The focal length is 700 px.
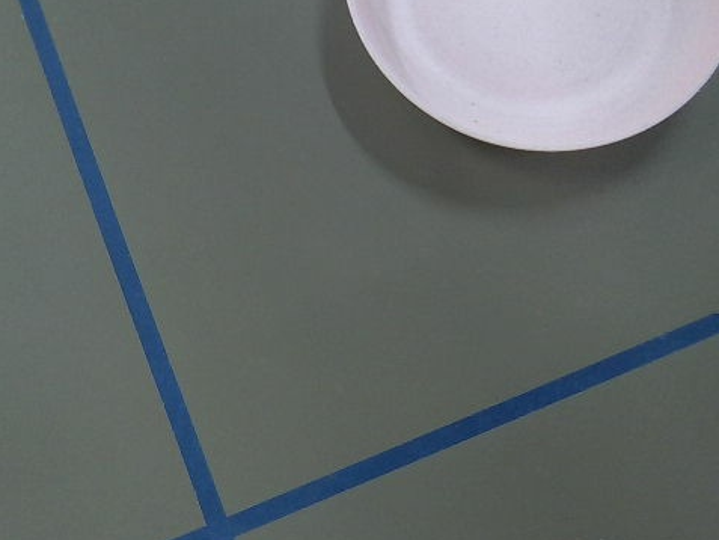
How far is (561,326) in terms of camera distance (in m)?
0.35

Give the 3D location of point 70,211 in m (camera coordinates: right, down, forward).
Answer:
(-0.148, -0.030, 0.354)

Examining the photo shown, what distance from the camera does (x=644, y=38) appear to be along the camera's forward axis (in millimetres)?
369

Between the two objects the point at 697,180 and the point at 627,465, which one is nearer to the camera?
the point at 627,465

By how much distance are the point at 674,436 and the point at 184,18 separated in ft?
1.07

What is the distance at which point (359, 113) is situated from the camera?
1.201 ft

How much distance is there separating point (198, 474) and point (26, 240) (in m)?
0.15

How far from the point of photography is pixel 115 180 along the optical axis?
0.36m

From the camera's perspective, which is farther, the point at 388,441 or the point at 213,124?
the point at 213,124

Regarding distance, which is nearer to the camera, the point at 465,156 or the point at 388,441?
the point at 388,441

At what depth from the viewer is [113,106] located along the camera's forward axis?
14.30 inches

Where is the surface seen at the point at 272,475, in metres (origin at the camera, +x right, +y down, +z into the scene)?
(-0.042, 0.100, 0.335)

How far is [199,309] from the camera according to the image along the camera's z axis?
34.7cm

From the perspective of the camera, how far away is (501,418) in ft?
1.12

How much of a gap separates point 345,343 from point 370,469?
0.06m

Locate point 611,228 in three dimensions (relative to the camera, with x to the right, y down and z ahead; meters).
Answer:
(0.127, -0.021, 0.360)

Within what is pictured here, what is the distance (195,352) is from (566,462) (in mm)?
189

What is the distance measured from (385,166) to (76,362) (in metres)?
0.18

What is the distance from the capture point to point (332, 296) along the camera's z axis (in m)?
0.35

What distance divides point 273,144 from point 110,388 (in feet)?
0.48

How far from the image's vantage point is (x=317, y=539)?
0.33 metres
